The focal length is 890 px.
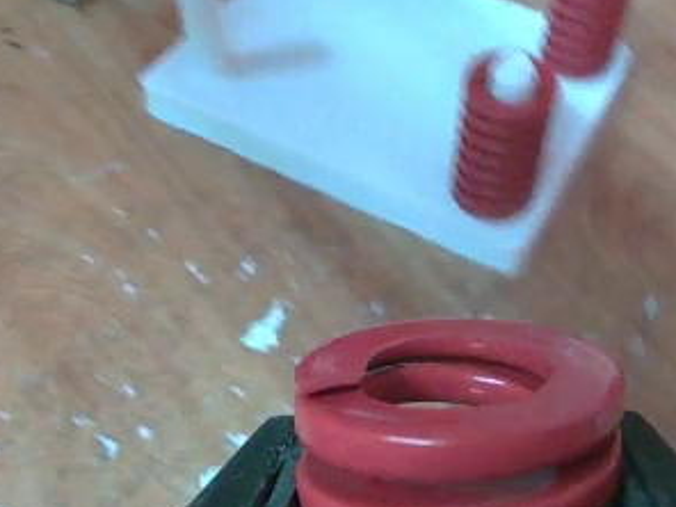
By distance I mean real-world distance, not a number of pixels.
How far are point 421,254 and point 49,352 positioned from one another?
0.400ft

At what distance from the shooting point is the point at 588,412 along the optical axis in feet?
0.232

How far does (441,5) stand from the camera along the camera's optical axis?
0.366 meters

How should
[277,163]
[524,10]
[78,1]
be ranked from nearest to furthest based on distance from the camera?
[277,163] → [524,10] → [78,1]

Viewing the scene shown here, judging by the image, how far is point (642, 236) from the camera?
12.22 inches

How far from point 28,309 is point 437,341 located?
0.783 feet

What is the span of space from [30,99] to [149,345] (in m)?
0.126

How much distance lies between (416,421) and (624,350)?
0.762 feet

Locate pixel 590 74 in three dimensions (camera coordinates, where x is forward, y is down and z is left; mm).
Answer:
(334, -70, -99)

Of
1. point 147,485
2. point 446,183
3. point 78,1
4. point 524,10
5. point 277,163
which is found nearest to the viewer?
point 147,485

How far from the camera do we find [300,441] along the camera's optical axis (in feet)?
0.280

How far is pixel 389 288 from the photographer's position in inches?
11.85

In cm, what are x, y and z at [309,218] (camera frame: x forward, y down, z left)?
(31.9, -1.3, 0.9)

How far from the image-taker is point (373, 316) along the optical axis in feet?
0.969

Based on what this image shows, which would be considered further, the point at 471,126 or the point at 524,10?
the point at 524,10

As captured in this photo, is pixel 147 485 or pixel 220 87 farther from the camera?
pixel 220 87

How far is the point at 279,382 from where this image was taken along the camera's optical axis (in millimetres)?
282

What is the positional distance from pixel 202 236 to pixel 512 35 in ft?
0.490

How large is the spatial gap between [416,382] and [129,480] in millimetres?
197

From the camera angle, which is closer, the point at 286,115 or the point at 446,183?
the point at 446,183

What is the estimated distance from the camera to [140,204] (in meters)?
0.324

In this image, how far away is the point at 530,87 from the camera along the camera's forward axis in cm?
25.7

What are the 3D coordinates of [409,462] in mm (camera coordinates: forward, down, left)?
(68, 15, -6)
